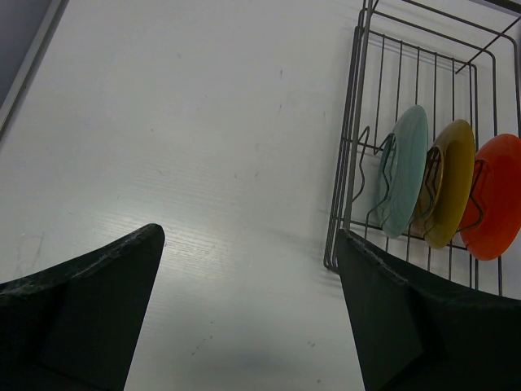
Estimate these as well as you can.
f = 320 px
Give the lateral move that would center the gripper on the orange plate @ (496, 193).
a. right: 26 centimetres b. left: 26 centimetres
a
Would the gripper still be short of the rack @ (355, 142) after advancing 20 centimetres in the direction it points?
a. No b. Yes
b
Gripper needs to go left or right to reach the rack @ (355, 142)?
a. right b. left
a
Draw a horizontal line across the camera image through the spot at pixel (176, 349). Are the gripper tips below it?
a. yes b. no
b
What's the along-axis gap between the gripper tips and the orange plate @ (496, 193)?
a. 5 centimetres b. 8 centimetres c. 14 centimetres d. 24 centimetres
c
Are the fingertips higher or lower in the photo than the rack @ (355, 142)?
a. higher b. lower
b
